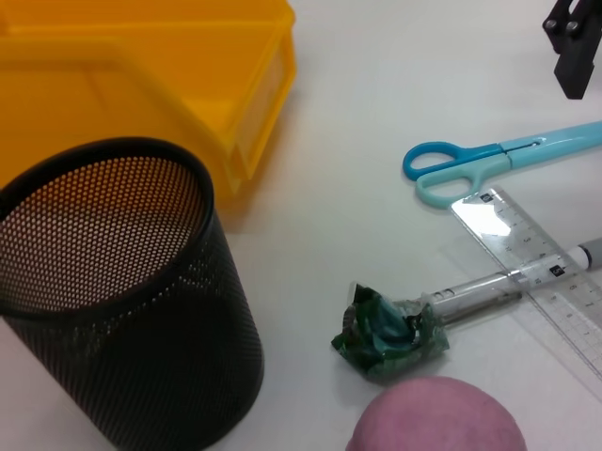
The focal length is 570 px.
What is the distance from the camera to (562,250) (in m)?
0.271

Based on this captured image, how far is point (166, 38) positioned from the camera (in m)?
0.383

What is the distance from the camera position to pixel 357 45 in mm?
445

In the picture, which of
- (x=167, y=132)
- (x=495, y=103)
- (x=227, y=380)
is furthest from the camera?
(x=495, y=103)

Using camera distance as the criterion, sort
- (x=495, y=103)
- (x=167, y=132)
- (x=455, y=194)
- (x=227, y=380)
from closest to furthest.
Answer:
(x=227, y=380) → (x=167, y=132) → (x=455, y=194) → (x=495, y=103)

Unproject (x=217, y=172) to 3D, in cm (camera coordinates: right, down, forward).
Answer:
(-3.8, -2.7, 28.5)

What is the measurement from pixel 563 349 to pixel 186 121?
0.635 ft

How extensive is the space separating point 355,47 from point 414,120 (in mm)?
107

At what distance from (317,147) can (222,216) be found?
0.260ft

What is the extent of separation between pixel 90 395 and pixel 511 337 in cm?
17.3

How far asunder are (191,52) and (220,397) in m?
0.246

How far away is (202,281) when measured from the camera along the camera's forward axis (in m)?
0.188

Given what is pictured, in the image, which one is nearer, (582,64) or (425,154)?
(582,64)

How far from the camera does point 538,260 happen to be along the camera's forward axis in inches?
10.65

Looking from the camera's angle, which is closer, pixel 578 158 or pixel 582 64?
pixel 582 64

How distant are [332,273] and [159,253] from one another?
9.0cm

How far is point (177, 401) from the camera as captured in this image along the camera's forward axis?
21.1 cm

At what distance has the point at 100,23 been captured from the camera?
39.1 centimetres

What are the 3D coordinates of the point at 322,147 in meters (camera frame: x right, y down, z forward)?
(0.018, -0.051, 0.365)

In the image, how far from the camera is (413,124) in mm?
366

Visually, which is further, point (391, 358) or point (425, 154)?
point (425, 154)

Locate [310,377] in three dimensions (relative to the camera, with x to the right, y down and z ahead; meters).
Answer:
(0.007, 0.066, 0.252)

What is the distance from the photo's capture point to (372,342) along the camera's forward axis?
0.775 feet
